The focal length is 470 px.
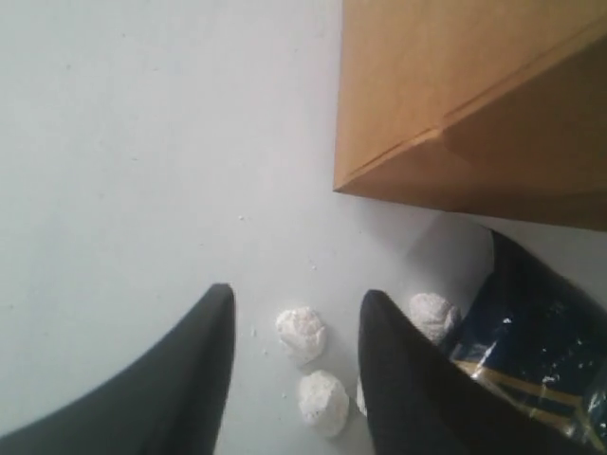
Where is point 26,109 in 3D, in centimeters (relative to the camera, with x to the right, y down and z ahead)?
(-10.5, -3.7, 17.9)

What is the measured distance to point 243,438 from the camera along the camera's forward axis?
172mm

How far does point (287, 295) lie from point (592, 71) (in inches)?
5.05

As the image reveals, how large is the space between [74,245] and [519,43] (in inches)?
6.21

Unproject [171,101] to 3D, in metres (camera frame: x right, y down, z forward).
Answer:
(-0.052, -0.042, 0.187)

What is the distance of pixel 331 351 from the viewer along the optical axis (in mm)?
182

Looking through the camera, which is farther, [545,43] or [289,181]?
[289,181]

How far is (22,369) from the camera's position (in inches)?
6.53

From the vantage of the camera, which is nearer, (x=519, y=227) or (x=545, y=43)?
(x=545, y=43)

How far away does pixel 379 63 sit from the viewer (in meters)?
0.152

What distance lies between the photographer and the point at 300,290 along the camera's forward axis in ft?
0.600

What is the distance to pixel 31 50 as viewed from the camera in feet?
0.598

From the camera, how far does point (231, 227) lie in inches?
7.19

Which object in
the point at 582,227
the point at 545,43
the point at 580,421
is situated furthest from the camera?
the point at 582,227

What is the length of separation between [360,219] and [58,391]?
0.127 meters

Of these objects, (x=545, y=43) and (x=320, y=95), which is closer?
(x=545, y=43)

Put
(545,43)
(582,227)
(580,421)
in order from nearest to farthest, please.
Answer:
(545,43) → (580,421) → (582,227)

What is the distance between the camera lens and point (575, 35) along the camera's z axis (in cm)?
7.9

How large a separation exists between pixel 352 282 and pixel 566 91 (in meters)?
0.114

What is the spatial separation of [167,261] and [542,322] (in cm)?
13.8

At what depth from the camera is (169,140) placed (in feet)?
0.605

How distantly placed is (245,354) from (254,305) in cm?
1.8

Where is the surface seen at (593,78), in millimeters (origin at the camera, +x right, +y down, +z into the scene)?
(52, -23, 84)
